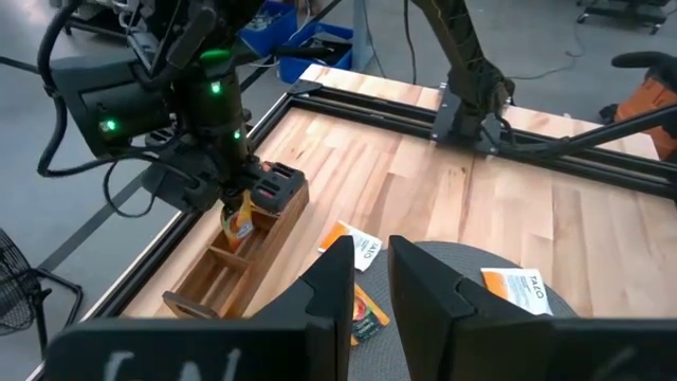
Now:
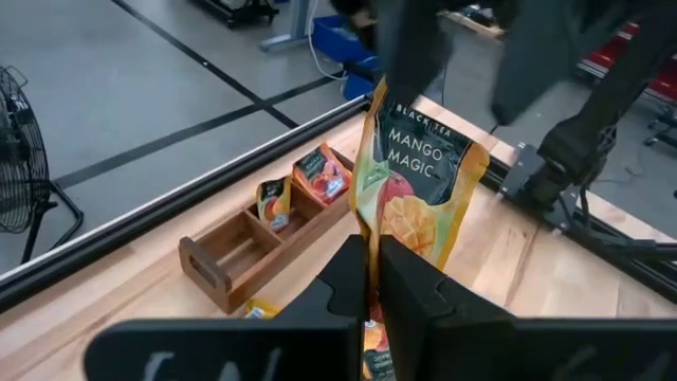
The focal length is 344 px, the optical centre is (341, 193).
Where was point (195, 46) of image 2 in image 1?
hidden
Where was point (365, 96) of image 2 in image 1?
[288, 93]
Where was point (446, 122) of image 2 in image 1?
[368, 90]
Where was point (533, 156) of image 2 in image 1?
[451, 95]
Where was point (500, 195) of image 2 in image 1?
[433, 142]
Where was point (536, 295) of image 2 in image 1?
[483, 221]
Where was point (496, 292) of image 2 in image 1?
[448, 232]
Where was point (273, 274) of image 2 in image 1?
[254, 290]
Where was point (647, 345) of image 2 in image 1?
on the gripper
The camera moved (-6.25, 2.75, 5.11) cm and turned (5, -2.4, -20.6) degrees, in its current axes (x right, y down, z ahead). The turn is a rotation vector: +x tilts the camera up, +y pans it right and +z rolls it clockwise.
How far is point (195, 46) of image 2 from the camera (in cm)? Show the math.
Match in image 1: hidden, so can't triangulate
Estimated depth ≈ 243.9 cm
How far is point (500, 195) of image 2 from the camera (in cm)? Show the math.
Match in image 1: (433, 142)
Lens distortion: small
Corrected for the turn = (433, 142) rotated by (-5, 2.4, 20.6) degrees = (455, 210)
Disparity in x = 455 − 500 = -45 px
Pixels from centre = 455 − 341 = 114 px
Depth = (focal length × move right − pixels from centre × move ahead) ÷ disparity = (344 × (-6.25) − 114 × 5.11) ÷ (-45) = (-2150 − 582.54) ÷ (-45) = -2732.54 ÷ (-45) = 60.7 cm
